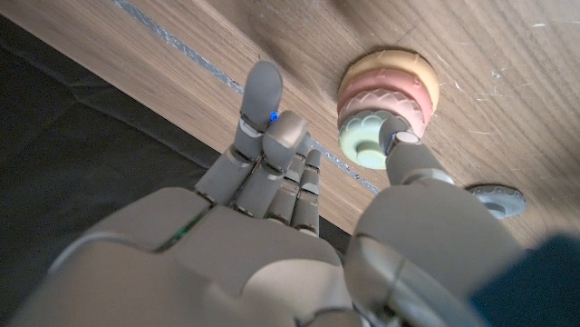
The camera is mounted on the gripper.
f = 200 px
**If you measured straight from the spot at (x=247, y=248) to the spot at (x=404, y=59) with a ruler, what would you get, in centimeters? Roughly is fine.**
About 18 cm, straight-line.

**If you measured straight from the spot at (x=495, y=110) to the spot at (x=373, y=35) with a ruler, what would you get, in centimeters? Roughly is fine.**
About 13 cm, straight-line.

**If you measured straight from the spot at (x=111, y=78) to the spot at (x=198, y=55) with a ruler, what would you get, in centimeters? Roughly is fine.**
About 28 cm, straight-line.

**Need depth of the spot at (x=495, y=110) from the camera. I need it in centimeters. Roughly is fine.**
Looks like 18 cm.

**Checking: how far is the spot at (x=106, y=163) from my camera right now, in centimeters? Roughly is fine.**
Around 39 cm.

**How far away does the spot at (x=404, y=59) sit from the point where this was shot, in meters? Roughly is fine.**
It's 0.16 m away.

